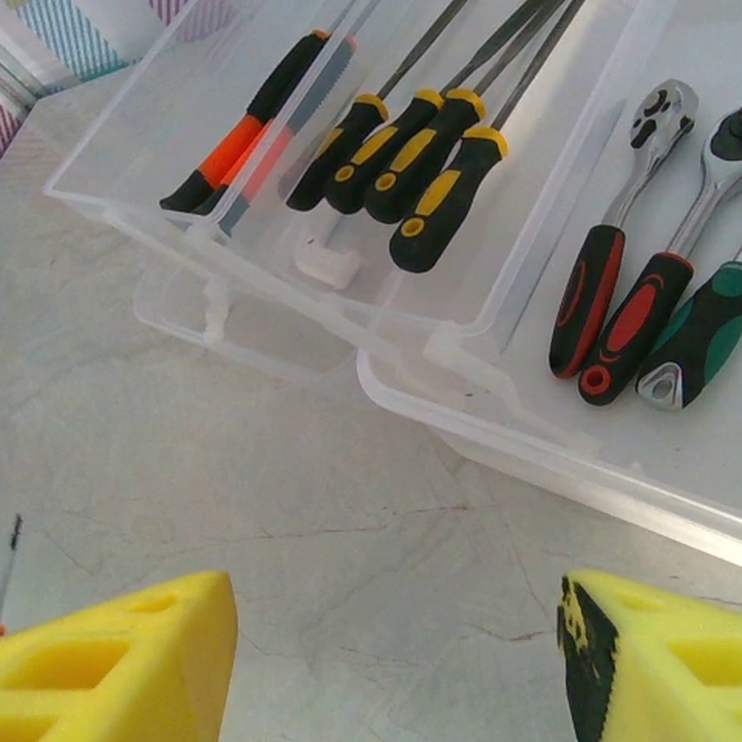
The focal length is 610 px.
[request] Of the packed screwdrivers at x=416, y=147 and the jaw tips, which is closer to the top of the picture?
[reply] The packed screwdrivers at x=416, y=147 is nearer the top of the picture than the jaw tips.
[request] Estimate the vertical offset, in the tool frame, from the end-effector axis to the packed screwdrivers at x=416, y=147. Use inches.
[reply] Roughly 1.9 inches up.
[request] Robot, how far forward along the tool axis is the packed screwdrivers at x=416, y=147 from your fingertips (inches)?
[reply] Still 6.8 inches.
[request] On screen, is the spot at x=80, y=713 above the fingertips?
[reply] No.
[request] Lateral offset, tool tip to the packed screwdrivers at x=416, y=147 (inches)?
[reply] Looks like 0.4 inches to the right.
